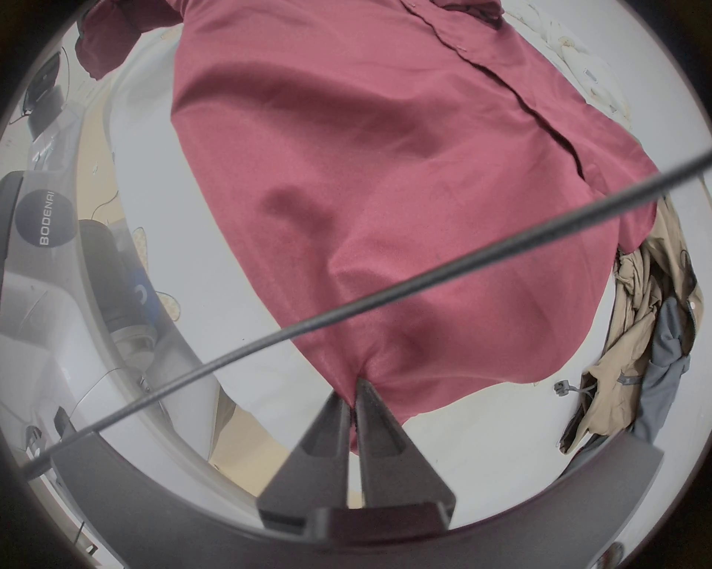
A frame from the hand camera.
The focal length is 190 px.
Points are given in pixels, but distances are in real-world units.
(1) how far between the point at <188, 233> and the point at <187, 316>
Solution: 48 mm
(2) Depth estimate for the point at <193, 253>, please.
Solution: 87 mm
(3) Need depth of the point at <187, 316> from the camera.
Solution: 88 mm
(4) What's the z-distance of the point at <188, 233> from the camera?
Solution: 87 mm
